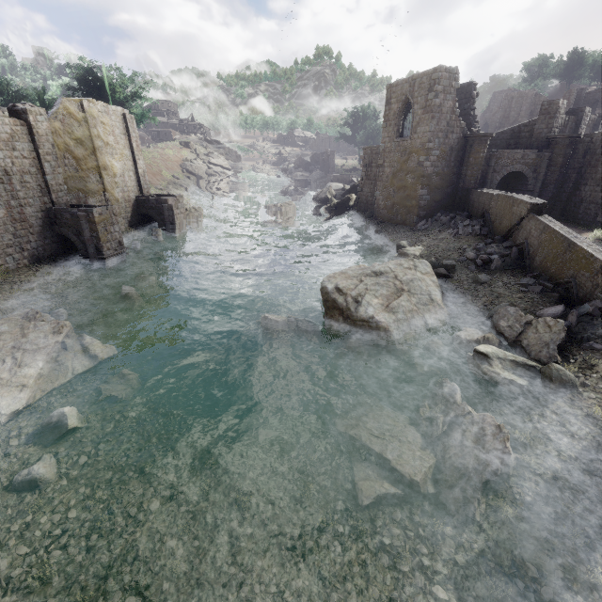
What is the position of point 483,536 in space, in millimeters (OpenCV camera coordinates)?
(4304, 5571, 7117)

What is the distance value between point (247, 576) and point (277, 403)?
5173 mm

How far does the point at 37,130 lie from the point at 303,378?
70.3 feet

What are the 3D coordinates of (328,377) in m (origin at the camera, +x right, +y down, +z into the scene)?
(1.16, 3.19, 12.54)

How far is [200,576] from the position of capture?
666 centimetres

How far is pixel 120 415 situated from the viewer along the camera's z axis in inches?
403

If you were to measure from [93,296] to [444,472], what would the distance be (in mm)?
18274

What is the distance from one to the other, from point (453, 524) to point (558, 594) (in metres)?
2.00

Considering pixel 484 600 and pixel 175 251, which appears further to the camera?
pixel 175 251

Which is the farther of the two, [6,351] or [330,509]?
[6,351]

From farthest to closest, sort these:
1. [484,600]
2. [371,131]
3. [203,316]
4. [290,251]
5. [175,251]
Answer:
[371,131] → [290,251] → [175,251] → [203,316] → [484,600]

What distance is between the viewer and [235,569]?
6785 mm

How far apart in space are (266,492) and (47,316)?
12.7 meters

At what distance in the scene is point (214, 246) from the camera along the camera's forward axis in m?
27.0

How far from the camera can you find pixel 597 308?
11719 millimetres

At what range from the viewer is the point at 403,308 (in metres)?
13.5

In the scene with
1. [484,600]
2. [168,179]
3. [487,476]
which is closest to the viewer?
[484,600]

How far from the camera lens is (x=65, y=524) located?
7312 mm

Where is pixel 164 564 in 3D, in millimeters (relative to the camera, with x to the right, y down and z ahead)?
(-3096, 5968, 6809)

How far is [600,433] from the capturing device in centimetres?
838

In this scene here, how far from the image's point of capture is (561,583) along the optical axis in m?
6.12

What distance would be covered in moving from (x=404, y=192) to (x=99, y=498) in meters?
27.4
